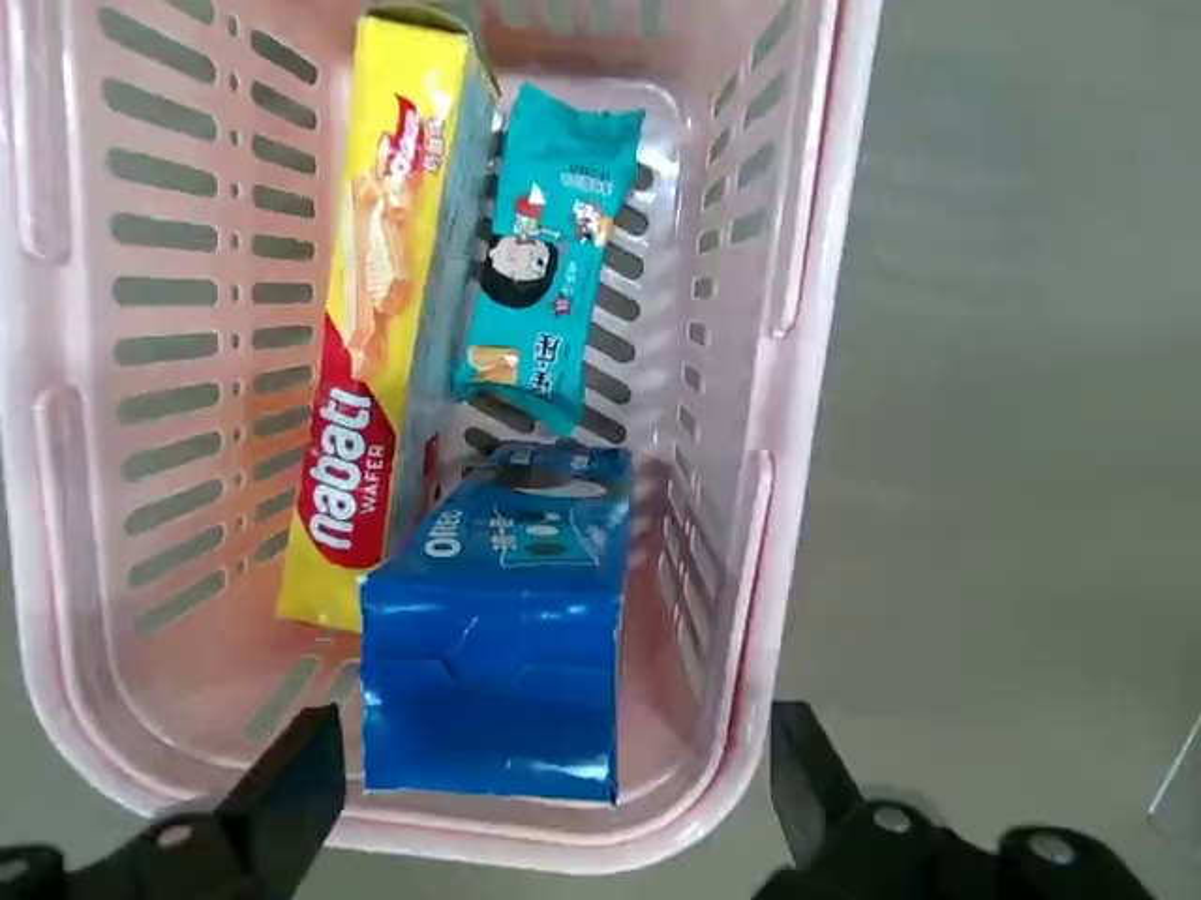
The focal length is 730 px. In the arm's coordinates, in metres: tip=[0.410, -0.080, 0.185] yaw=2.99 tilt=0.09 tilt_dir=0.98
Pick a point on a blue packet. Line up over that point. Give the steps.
Blue packet: pixel (498, 647)
Spot straight below the gripper: (566, 690)
Gap right in the picture: about -0.015 m
Gap up in the picture: about 0.010 m
Picture right, in the arm's axes = (cos(yaw), sin(yaw)) = (cos(2.99), sin(2.99)) = (-0.989, 0.151)
Picture up, in the arm's axes = (-sin(yaw), cos(yaw)) = (-0.151, -0.989)
Move = gap right * picture right + gap up * picture up = -0.015 * (-0.989, 0.151) + 0.010 * (-0.151, -0.989) = (0.013, -0.012) m
Target = tip + move = (0.410, -0.080) + (0.013, -0.012) = (0.423, -0.092) m
Length of the move = sqrt(0.013^2 + (-0.012)^2) = 0.018 m
Lined up to begin with (within 0.02 m)? 0.018 < 0.02, so yes
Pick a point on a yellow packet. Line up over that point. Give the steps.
Yellow packet: pixel (378, 338)
Spot straight below the gripper: (566, 690)
Gap right in the picture: about -0.063 m
Gap up in the picture: about 0.075 m
Picture right, in the arm's axes = (cos(yaw), sin(yaw)) = (cos(2.99), sin(2.99)) = (-0.989, 0.151)
Picture up, in the arm's axes = (-sin(yaw), cos(yaw)) = (-0.151, -0.989)
Move = gap right * picture right + gap up * picture up = -0.063 * (-0.989, 0.151) + 0.075 * (-0.151, -0.989) = (0.051, -0.084) m
Target = tip + move = (0.410, -0.080) + (0.051, -0.084) = (0.461, -0.164) m
Length of the move = sqrt(0.051^2 + (-0.084)^2) = 0.098 m
Lined up to begin with (within 0.02 m)? 0.098 >= 0.02, so no
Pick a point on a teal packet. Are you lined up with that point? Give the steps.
Teal packet: pixel (547, 254)
Spot straight below the gripper: (566, 690)
Gap right in the picture: about -0.017 m
Gap up in the picture: about 0.105 m
Picture right, in the arm's axes = (cos(yaw), sin(yaw)) = (cos(2.99), sin(2.99)) = (-0.989, 0.151)
Picture up, in the arm's axes = (-sin(yaw), cos(yaw)) = (-0.151, -0.989)
Move = gap right * picture right + gap up * picture up = -0.017 * (-0.989, 0.151) + 0.105 * (-0.151, -0.989) = (0.001, -0.106) m
Target = tip + move = (0.410, -0.080) + (0.001, -0.106) = (0.411, -0.186) m
Length of the move = sqrt(0.001^2 + (-0.106)^2) = 0.106 m
Lined up (within 0.02 m)? 0.106 >= 0.02, so no
